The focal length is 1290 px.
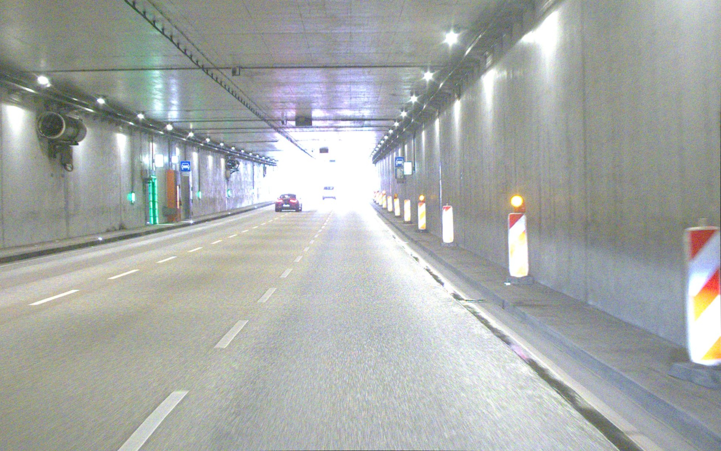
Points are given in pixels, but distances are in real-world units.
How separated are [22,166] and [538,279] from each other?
19351 millimetres

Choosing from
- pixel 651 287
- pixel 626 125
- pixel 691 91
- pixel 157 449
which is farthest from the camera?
pixel 626 125

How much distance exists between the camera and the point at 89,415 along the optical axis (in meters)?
9.00

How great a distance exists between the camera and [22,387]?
1019 cm

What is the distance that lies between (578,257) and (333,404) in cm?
943

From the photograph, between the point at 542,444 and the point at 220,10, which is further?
the point at 220,10

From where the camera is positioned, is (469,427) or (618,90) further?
(618,90)

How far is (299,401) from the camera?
383 inches

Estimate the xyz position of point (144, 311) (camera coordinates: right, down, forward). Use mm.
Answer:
(-2829, 1197, 17056)

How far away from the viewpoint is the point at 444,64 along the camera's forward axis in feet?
116

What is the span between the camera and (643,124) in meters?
14.1

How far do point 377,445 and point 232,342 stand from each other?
5.80 m

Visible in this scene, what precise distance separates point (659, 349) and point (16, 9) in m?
16.7

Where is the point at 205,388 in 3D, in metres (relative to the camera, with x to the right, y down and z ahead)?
(-1.24, 1.35, 10.42)

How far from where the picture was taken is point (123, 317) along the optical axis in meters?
16.4

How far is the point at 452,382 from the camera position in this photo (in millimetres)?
10944

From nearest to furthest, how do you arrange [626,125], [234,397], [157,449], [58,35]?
[157,449] < [234,397] < [626,125] < [58,35]

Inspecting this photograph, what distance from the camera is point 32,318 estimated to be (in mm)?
16065

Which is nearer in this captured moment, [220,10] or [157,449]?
[157,449]

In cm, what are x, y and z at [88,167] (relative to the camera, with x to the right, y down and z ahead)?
(-935, -182, 4452)

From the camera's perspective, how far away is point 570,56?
61.8 feet

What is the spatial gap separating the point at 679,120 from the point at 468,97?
24615 millimetres

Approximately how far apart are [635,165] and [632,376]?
15.4ft
